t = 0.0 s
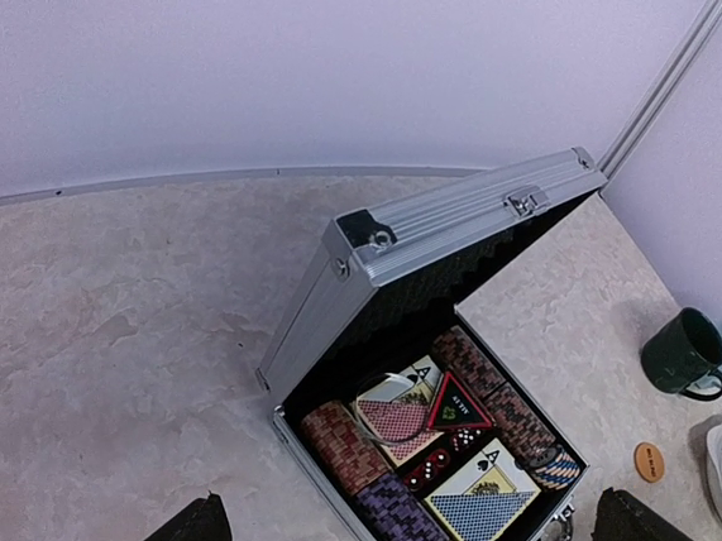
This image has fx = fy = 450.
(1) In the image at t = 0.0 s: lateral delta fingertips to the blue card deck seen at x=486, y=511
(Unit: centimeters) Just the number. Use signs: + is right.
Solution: +6.5
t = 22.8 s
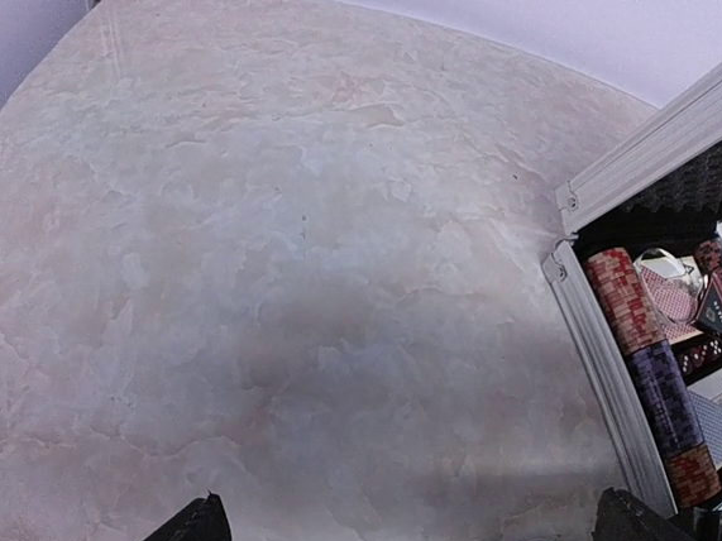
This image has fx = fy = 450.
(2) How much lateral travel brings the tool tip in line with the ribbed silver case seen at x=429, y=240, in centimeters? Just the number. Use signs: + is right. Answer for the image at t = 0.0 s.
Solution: +0.9
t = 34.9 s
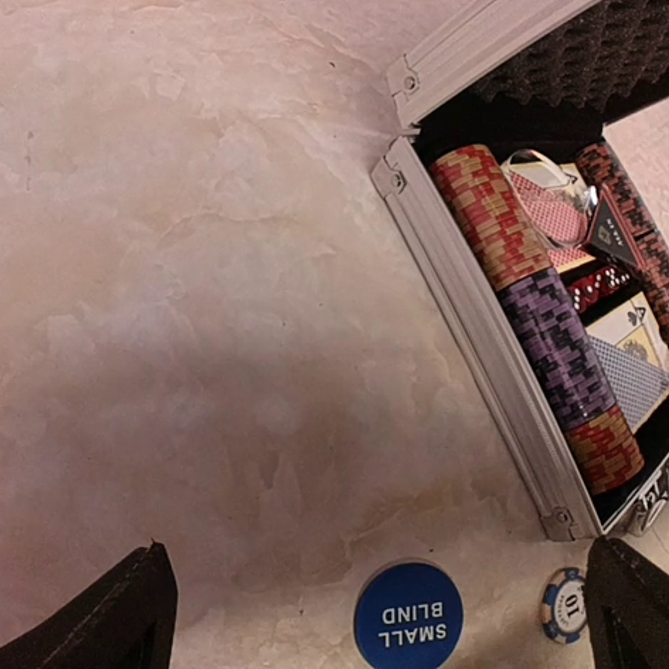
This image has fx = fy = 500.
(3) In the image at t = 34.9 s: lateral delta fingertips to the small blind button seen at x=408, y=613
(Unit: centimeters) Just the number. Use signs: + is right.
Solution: +1.3
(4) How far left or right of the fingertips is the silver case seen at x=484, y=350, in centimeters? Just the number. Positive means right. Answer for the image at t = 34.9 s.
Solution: +5.0
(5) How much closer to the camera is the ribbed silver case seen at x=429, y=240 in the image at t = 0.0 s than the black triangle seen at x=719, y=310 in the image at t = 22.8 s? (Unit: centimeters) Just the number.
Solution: 12.2
